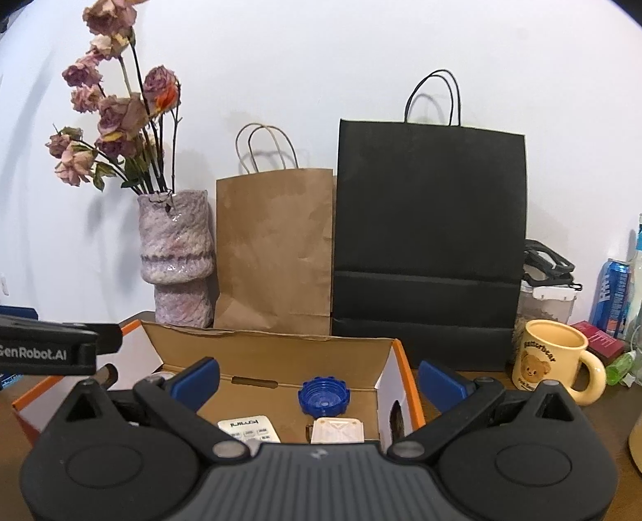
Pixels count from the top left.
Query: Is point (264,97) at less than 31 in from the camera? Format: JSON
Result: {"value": true}
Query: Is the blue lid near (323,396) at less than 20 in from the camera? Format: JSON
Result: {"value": true}
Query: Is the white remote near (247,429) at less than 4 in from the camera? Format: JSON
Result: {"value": false}
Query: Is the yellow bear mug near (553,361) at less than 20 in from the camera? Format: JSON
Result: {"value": true}
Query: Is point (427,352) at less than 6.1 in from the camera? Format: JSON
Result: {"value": false}
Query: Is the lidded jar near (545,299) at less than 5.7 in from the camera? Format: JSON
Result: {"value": false}
